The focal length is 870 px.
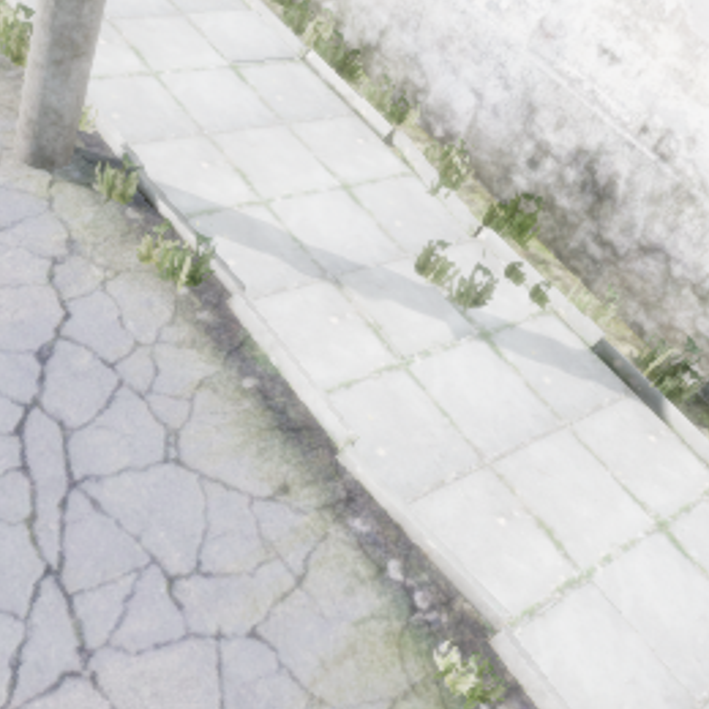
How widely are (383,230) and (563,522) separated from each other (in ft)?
10.2

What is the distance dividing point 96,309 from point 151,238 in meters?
0.72

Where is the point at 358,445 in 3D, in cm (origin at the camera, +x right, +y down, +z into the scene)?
(-2, 65, 633)

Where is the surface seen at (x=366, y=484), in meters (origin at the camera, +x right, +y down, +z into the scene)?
(0.04, 0.88, 6.03)

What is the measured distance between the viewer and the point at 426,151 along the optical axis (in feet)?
30.7

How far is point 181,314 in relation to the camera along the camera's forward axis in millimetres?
6450

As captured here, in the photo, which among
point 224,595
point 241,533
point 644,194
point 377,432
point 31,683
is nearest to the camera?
point 31,683

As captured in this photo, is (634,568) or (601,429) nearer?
(634,568)

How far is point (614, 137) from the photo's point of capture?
8.43 m

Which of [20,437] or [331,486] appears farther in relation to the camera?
[331,486]

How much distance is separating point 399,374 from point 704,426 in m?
2.91

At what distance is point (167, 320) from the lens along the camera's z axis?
6.35 meters

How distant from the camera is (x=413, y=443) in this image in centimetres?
658

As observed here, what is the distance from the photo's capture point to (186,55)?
29.5 ft

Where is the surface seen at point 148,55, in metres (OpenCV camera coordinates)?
(-2.14, -3.06, 8.70)

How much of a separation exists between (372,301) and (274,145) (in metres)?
2.11

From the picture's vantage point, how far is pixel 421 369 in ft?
23.5

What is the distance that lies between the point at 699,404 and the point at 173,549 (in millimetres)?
5255

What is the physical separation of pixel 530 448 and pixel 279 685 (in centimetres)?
302

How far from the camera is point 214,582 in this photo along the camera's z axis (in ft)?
16.8

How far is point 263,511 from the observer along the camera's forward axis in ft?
18.4

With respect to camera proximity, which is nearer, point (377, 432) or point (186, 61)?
point (377, 432)

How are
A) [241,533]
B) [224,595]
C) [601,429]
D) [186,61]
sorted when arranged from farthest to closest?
[186,61] → [601,429] → [241,533] → [224,595]
